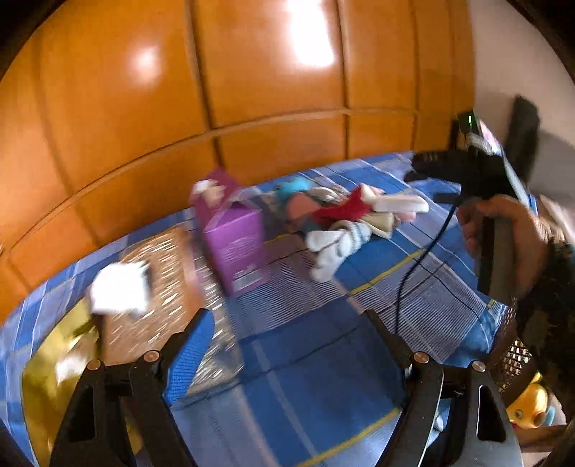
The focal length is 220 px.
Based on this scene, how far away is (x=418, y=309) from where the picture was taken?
246mm

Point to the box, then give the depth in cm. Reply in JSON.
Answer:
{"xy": [235, 244], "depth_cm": 23.3}

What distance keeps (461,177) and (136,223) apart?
0.64 metres

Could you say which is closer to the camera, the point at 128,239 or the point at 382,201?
the point at 382,201

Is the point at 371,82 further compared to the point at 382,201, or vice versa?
the point at 371,82

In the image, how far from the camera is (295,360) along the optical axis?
0.725 ft

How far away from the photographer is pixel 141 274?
17.8 cm

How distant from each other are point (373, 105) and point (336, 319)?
65.5cm

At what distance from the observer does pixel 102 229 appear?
0.42m

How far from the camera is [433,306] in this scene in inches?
9.60

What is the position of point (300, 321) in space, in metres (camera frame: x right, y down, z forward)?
(0.019, 0.089, 0.259)

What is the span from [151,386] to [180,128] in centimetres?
49.5

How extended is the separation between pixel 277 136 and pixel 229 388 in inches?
21.01

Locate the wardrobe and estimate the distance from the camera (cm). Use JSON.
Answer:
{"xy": [215, 89], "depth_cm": 36.9}

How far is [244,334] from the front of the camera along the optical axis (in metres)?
0.25

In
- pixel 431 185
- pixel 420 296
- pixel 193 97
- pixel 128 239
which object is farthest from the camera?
pixel 431 185

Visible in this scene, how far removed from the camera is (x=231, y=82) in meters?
0.37

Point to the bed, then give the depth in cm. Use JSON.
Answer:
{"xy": [306, 359], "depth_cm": 22.1}

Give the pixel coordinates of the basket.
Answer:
(50, 383)

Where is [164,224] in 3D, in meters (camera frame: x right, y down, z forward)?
(-0.277, -0.055, 0.448)

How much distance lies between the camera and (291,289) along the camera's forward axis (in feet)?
0.97
